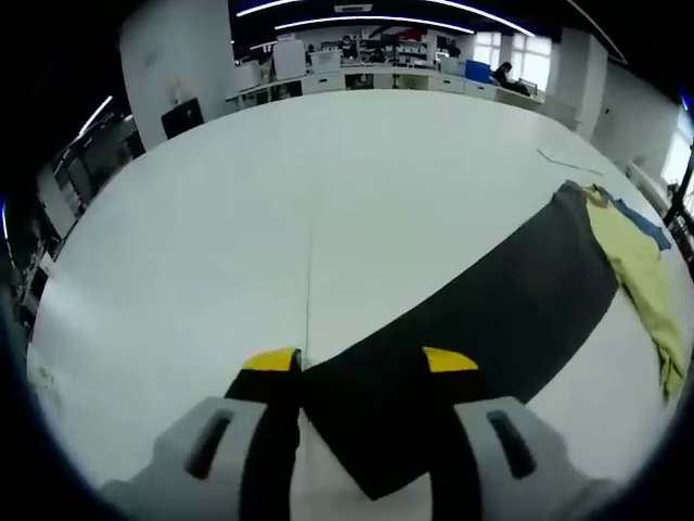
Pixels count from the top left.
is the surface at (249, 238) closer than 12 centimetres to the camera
no
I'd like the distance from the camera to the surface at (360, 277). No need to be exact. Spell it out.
seventeen centimetres
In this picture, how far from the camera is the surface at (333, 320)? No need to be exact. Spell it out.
fifteen centimetres
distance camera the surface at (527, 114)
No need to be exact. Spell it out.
sixty-one centimetres
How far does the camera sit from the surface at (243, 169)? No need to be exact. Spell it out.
thirty-two centimetres
